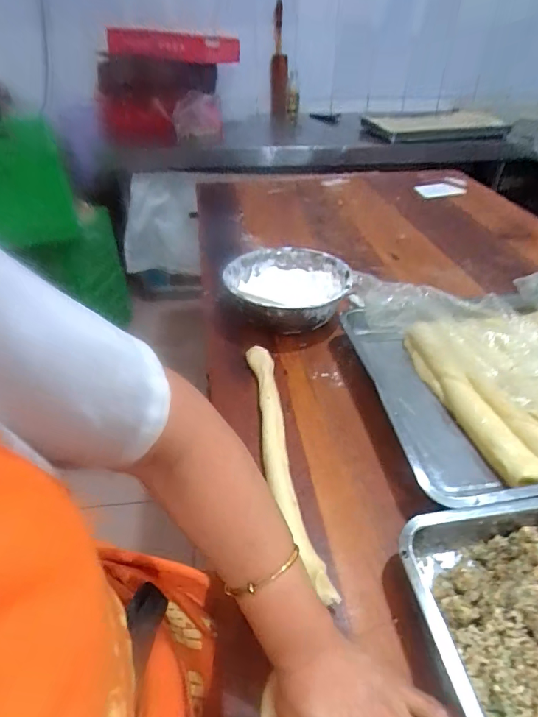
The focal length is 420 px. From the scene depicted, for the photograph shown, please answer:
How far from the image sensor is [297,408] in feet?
2.00

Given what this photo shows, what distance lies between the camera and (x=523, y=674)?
0.30 m

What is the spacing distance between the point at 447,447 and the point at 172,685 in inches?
15.73

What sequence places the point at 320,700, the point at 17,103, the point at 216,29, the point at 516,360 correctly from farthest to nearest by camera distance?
the point at 216,29 → the point at 17,103 → the point at 516,360 → the point at 320,700

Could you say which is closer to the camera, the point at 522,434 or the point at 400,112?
the point at 522,434

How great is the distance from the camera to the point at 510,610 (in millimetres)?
339

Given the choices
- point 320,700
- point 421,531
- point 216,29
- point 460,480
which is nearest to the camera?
point 320,700

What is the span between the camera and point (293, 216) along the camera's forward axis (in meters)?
1.35

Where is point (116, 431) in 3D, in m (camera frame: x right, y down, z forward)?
(-0.089, 0.043, 0.245)

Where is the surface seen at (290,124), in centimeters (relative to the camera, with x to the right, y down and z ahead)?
(11.9, -127.5, 243.0)

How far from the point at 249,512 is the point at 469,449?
1.150ft

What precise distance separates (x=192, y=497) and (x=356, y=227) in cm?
103.1

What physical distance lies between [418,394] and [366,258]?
1.773 ft

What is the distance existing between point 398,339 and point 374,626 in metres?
0.47

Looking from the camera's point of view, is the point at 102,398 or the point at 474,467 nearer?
the point at 102,398

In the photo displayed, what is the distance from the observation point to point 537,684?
0.30m

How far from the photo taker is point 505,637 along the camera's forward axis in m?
0.33

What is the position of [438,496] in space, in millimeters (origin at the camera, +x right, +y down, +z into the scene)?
(180, 148, 435)

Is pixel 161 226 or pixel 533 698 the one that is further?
pixel 161 226

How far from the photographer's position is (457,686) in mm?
299

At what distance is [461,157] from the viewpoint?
2.17 metres

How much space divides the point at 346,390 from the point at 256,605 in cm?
38.3

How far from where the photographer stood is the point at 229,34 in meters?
2.05
